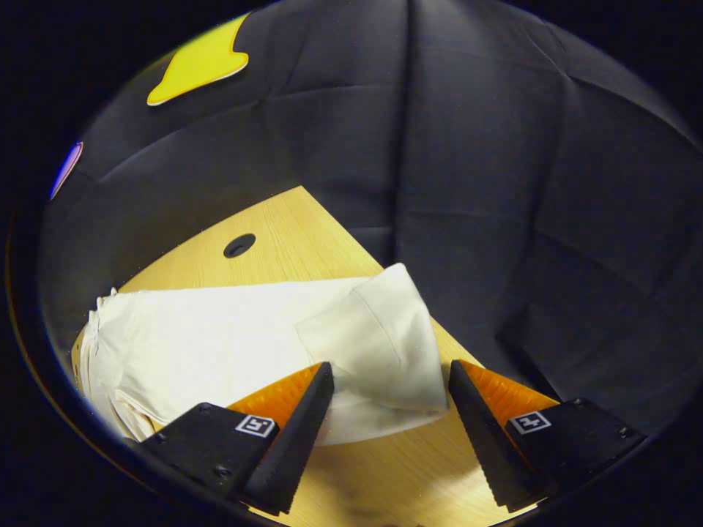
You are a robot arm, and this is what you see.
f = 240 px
Q1. Give the 3D distance separating the surface at (x=515, y=120) and the surface at (x=331, y=260).
(A) 0.382m
(B) 1.117m
(C) 0.224m
(D) 0.653m
A1. (A) 0.382m

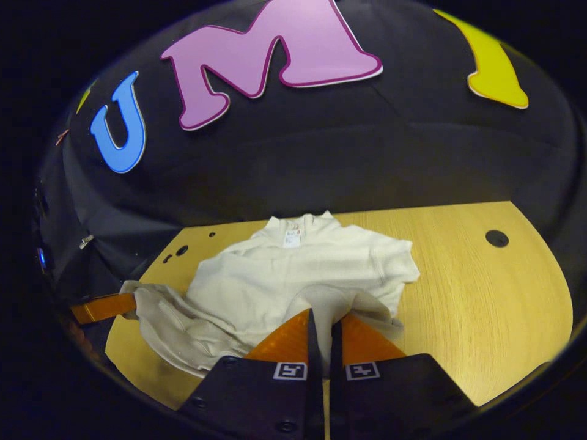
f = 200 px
Q2. Give the 3D distance separating the surface at (x=394, y=183) and the surface at (x=192, y=247).
(A) 1.074m
(B) 0.605m
A2. (B) 0.605m

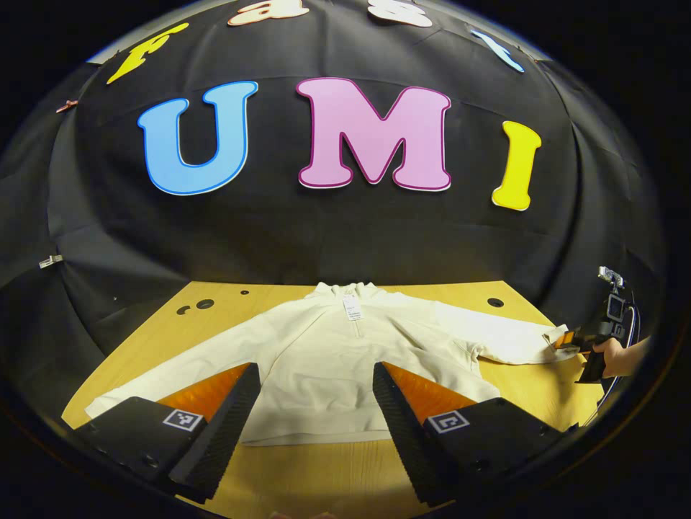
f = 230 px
Q3. Give the 3D distance separating the surface at (x=199, y=108) and the surface at (x=432, y=272).
(A) 0.786m
(B) 0.182m
(C) 0.482m
(D) 0.296m
A3. (A) 0.786m

